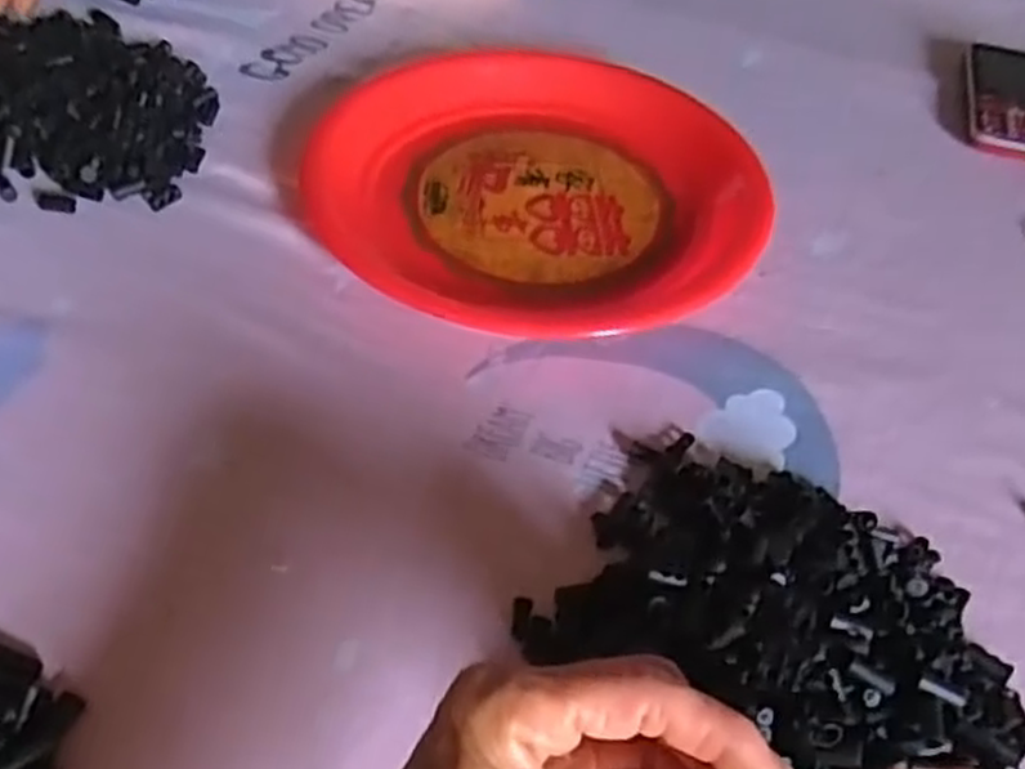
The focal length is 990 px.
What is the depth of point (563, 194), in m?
0.565
